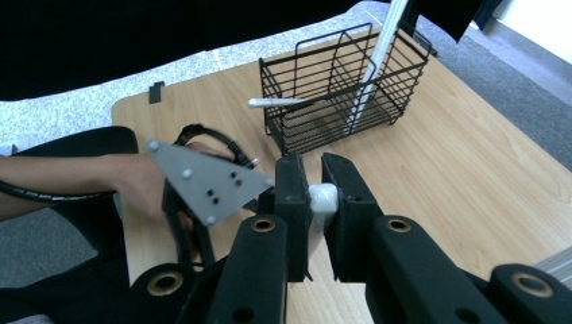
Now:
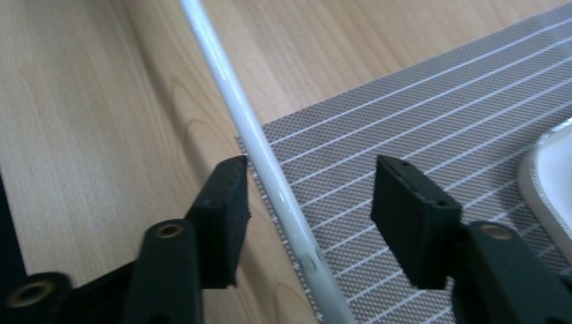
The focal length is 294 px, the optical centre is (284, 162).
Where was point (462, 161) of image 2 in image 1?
out of view
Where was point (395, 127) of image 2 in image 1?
out of view
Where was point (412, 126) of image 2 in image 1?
out of view
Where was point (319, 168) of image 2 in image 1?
out of view
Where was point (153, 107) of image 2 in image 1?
out of view
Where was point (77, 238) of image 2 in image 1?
out of view
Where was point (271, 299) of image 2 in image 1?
out of view
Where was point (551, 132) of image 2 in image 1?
out of view
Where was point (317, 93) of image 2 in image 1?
out of view
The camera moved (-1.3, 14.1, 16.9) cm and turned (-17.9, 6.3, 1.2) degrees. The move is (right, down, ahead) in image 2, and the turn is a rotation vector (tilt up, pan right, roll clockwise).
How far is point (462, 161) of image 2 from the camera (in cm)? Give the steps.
In image 1: out of view, so can't triangulate
Depth by eye ≈ 16.7 cm
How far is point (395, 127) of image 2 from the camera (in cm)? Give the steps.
In image 1: out of view, so can't triangulate
Depth by eye ≈ 17.1 cm
